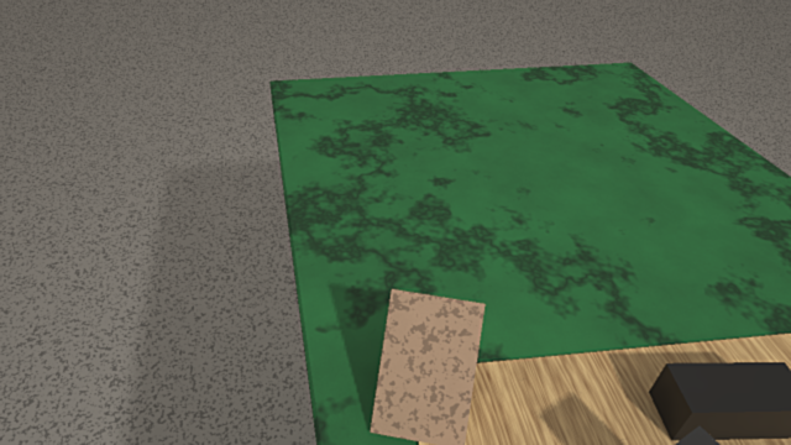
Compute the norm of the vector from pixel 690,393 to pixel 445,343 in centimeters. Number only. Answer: 13.9
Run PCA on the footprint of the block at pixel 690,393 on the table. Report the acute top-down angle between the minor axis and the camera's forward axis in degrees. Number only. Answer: 3
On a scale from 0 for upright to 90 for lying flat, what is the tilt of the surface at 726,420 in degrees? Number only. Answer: 0
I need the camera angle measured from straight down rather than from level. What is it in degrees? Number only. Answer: 51
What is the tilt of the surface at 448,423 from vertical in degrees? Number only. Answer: 41
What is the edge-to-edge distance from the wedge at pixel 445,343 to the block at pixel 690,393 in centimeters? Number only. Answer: 11.1
